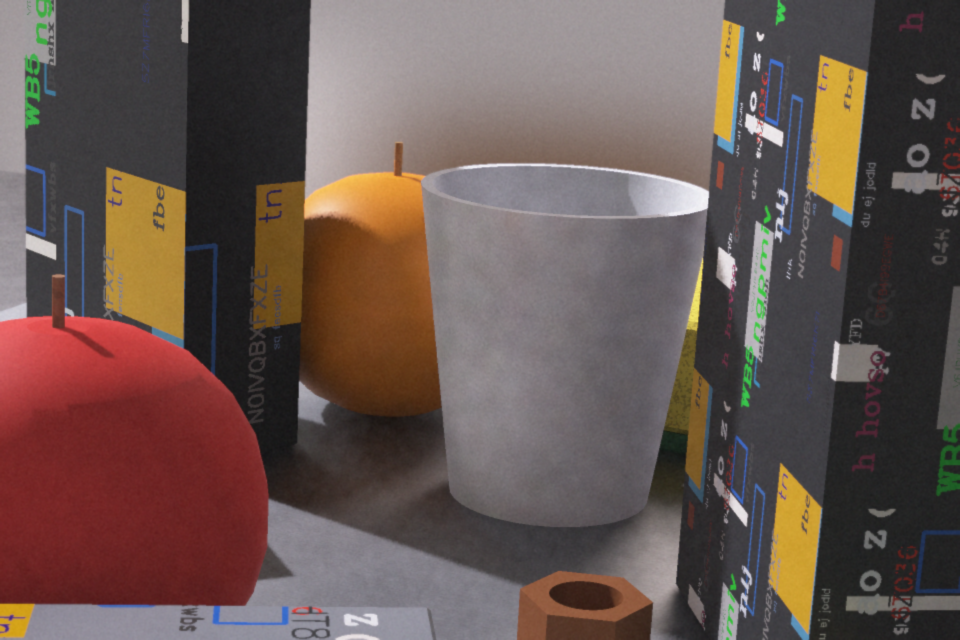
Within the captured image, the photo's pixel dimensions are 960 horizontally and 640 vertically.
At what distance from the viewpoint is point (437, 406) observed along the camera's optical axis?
0.568 meters

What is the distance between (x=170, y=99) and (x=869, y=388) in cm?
23.2

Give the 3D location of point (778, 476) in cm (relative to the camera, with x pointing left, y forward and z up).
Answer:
(-6.0, 37.8, -3.2)

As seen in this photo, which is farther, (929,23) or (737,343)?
(737,343)

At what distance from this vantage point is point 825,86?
354mm

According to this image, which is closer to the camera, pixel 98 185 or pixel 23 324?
pixel 23 324

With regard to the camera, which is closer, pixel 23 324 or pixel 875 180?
pixel 875 180

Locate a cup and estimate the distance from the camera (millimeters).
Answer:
(558, 332), 473 millimeters

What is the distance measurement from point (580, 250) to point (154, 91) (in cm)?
13.0

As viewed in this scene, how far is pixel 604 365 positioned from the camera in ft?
1.568

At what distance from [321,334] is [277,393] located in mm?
22

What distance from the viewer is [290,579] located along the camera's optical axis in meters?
0.449

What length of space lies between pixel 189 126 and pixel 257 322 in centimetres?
6.2

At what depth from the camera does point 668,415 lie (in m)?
0.558

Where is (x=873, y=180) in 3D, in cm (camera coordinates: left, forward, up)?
(-7.1, 33.7, 2.5)

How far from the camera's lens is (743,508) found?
0.402m

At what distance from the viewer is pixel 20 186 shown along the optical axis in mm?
5686

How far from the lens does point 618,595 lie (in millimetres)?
418
